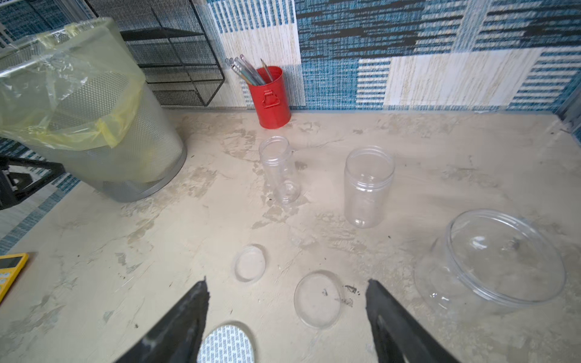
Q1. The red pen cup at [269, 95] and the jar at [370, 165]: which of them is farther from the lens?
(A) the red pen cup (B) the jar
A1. A

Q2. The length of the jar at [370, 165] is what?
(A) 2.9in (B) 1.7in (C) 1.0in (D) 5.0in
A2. D

